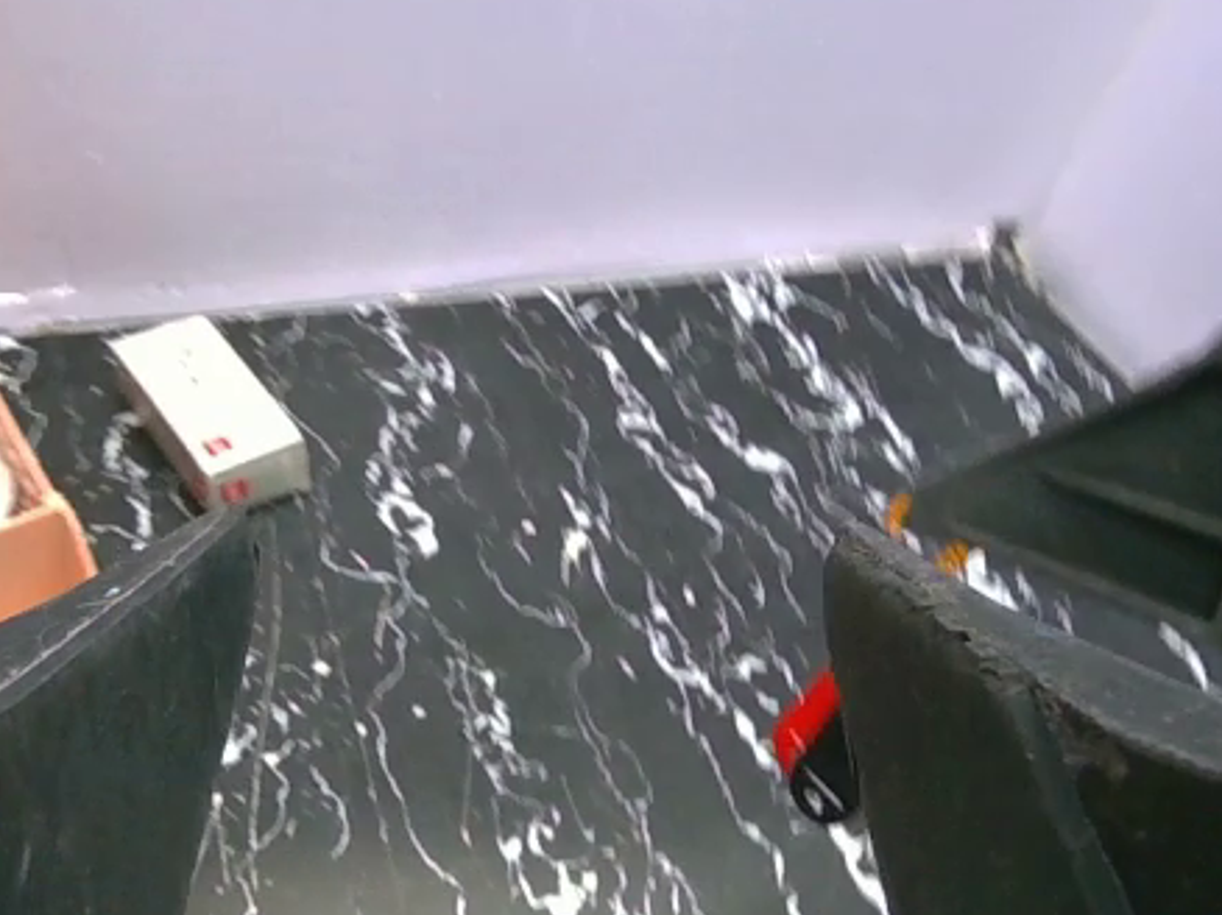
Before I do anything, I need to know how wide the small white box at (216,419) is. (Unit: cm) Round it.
6 centimetres
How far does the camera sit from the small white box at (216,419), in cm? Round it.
55 centimetres
